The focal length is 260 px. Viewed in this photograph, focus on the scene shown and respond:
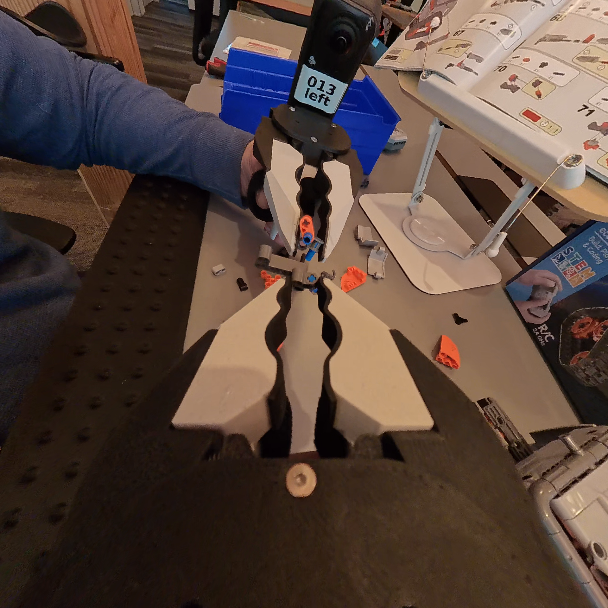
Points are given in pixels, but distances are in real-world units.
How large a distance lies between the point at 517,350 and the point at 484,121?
265 millimetres

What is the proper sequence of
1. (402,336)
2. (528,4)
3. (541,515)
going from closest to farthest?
(402,336) → (541,515) → (528,4)

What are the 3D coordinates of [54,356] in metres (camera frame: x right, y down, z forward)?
(-0.200, 0.042, 0.205)

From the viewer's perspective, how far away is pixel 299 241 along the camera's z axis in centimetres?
16.6

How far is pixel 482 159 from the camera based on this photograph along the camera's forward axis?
0.66 m

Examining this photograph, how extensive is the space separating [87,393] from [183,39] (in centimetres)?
467.8

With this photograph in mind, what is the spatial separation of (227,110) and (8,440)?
1.478 feet

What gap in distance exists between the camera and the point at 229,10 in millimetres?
1286

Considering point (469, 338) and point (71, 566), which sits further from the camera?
point (469, 338)

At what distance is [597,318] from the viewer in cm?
27.2

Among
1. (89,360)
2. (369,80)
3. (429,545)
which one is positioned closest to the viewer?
(429,545)

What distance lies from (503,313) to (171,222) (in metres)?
0.45

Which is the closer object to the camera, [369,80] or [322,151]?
[322,151]

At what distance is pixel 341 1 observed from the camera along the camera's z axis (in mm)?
159

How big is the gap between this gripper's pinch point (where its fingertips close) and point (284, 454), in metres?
0.15

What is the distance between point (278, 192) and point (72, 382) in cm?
21.3

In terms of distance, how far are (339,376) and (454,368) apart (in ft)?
0.89

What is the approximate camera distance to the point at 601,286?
10.70 inches

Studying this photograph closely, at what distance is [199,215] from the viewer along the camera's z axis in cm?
33.7

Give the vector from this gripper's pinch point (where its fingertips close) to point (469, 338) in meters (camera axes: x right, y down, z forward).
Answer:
(0.206, 0.058, 0.165)

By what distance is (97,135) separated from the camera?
29.1 centimetres

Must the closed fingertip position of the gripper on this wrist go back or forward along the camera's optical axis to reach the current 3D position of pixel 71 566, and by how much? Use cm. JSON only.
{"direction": "back", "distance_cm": 11.1}

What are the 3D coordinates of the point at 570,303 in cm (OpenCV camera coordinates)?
(31.0, -0.1, 29.7)

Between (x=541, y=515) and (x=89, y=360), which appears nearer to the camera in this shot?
(x=541, y=515)

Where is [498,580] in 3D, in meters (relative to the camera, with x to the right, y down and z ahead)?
(0.029, 0.042, 0.038)

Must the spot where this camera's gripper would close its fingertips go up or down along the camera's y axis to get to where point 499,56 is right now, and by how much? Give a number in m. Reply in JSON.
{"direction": "up", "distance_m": 0.245}

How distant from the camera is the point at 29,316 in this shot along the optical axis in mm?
205
